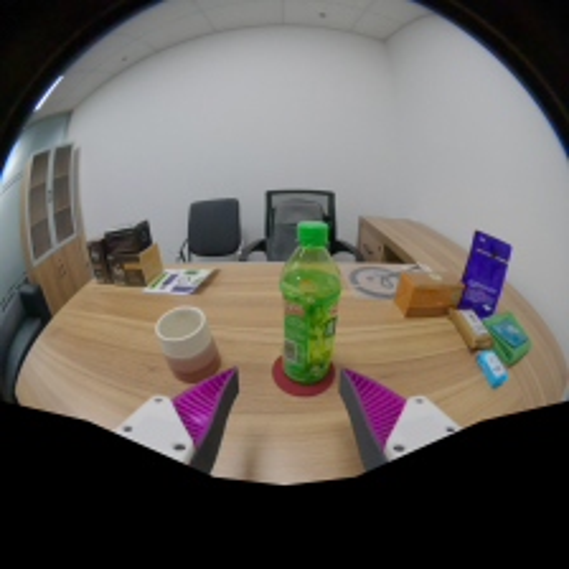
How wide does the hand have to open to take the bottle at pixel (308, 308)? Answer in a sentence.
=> I'd say 5.3 cm.
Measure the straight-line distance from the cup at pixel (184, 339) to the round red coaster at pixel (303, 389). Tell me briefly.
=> 16.4 cm or so.
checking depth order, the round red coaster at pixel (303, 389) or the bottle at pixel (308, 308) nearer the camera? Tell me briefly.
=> Should be the bottle.
